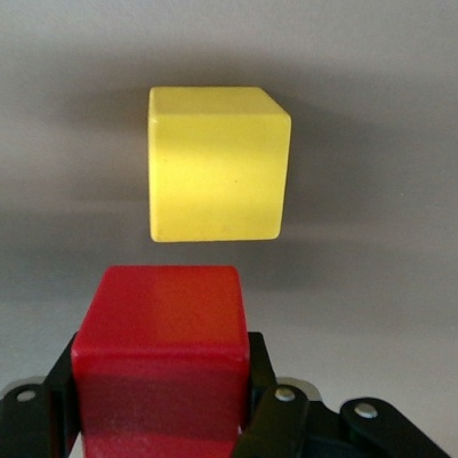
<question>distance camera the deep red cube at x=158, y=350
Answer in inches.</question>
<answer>About 4.8 inches.</answer>
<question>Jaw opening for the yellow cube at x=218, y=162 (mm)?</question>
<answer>About 48 millimetres.</answer>
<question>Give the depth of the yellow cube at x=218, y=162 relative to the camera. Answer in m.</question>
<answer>About 0.150 metres.</answer>
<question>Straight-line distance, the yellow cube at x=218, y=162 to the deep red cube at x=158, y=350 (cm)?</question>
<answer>About 6.3 centimetres.</answer>
